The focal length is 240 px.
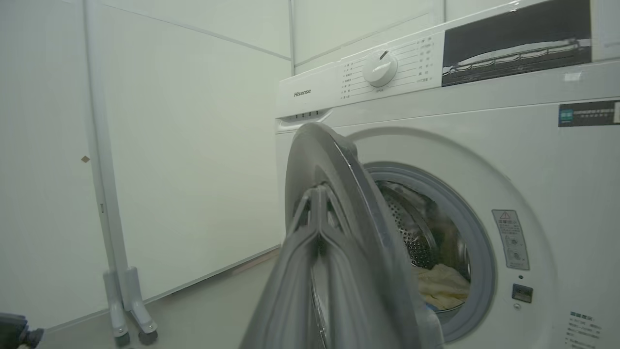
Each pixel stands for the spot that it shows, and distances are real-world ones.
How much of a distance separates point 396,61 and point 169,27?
0.883m

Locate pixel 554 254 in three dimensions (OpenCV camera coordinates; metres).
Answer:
(0.265, 0.087, 0.245)

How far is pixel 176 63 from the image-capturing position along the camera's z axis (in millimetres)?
878

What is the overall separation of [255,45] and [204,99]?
1.213ft

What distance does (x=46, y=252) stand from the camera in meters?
0.673

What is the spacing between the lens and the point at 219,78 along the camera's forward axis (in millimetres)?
994

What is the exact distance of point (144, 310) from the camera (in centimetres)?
79.4

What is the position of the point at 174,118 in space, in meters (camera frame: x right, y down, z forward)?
(-0.512, -0.211, 0.891)

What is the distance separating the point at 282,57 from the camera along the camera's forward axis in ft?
3.951

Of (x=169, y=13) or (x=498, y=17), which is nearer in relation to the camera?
(x=498, y=17)

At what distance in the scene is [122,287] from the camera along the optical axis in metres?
0.799

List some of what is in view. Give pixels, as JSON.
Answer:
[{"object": "door", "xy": [310, 150]}]

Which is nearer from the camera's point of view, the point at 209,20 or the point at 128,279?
the point at 128,279

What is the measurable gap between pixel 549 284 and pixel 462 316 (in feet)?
0.399

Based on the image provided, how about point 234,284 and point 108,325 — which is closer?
point 108,325

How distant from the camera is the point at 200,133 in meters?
0.963

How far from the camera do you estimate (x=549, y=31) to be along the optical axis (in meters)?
0.246

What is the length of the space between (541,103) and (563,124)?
0.102 feet
